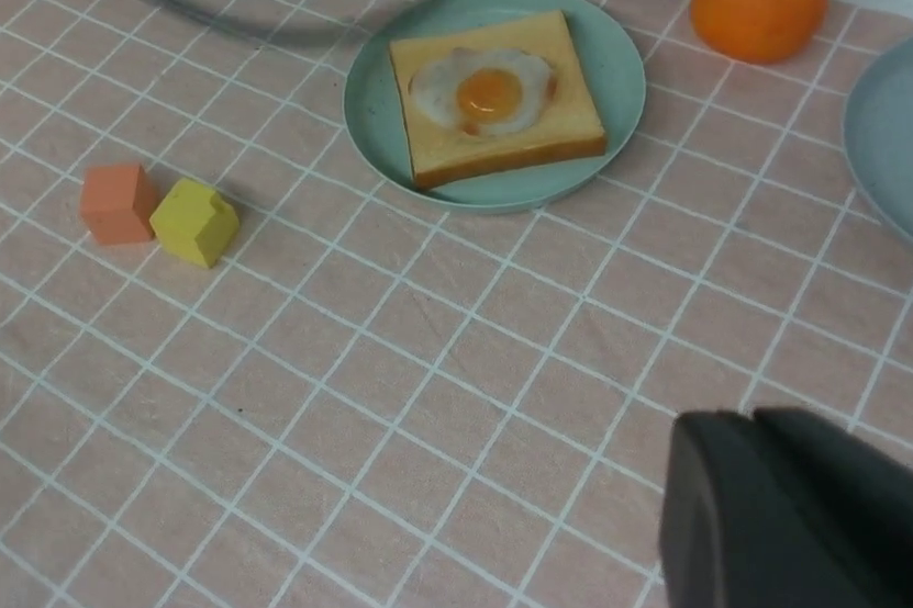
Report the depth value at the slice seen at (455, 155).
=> 59.5 cm
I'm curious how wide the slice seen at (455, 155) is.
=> 11.1 cm
